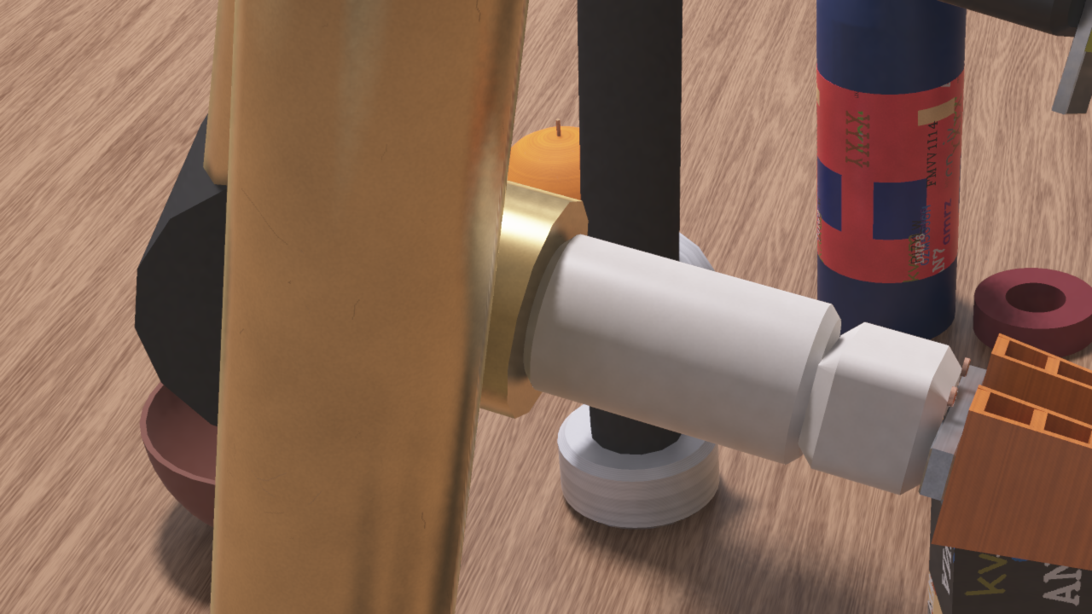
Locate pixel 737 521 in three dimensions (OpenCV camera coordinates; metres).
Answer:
(0.092, 0.103, 0.963)

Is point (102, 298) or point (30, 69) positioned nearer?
point (102, 298)

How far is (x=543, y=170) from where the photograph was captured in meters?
1.149

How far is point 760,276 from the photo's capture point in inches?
45.82

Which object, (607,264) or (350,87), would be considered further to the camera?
(607,264)

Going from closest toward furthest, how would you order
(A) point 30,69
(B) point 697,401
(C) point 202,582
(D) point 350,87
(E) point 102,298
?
(D) point 350,87
(B) point 697,401
(C) point 202,582
(E) point 102,298
(A) point 30,69

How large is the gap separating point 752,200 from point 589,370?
75.0cm

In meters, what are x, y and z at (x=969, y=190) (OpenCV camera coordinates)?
(0.261, -0.072, 1.237)

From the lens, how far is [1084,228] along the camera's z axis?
46.65 inches

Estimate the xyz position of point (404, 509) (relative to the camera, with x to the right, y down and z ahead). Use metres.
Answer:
(-0.032, 0.046, 0.452)

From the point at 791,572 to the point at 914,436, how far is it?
0.452 metres

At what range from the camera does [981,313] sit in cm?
107.8

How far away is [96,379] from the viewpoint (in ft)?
3.670

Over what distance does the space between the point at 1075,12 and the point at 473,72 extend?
37.8 centimetres

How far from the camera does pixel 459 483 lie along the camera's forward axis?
464mm

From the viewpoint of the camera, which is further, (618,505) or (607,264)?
(618,505)

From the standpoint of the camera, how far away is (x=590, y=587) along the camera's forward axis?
3.043 feet

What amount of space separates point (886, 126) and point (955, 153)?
4.9cm

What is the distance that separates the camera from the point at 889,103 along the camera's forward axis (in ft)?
3.331

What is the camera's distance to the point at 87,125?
141.5 cm

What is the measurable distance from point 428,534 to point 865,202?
628mm

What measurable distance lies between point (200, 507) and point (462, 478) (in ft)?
1.612

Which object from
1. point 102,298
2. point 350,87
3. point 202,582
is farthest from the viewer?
point 102,298
